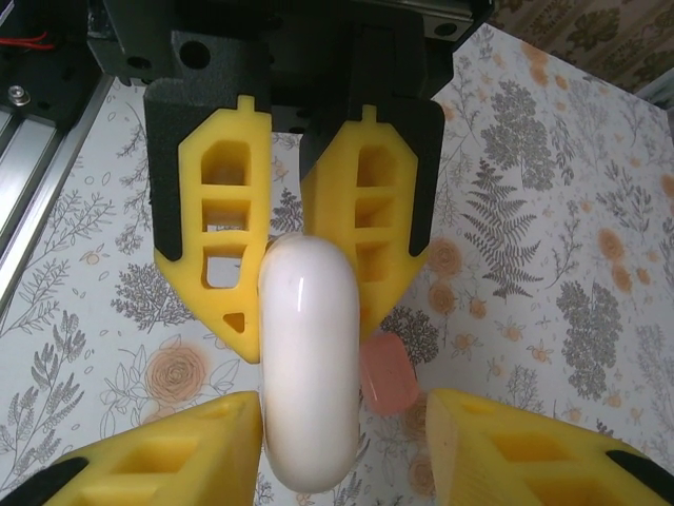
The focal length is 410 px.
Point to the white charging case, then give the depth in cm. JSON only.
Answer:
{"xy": [309, 369], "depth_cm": 8.4}

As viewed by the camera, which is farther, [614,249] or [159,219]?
[614,249]

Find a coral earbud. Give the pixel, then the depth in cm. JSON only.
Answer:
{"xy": [383, 380], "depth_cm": 31.2}

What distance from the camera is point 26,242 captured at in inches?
10.98

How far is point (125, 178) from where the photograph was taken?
31.6 centimetres

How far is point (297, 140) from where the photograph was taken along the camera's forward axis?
1.250ft

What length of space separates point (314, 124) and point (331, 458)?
9.2 cm

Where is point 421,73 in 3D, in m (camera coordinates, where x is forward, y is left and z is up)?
(0.098, -0.020, 0.043)

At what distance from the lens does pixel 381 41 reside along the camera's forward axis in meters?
0.094

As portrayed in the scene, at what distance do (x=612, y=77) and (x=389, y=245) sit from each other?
77.3cm

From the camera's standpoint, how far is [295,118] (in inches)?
5.37

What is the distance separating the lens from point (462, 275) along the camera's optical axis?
1.295 ft

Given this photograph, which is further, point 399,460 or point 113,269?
point 399,460

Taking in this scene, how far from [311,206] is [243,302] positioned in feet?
0.125

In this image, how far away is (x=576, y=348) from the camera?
41.4 centimetres

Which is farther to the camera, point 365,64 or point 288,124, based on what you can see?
point 288,124

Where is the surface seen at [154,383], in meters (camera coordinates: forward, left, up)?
(0.278, 0.126, -0.089)

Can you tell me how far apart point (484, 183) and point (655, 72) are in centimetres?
46.4

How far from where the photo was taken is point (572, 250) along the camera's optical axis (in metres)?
0.458
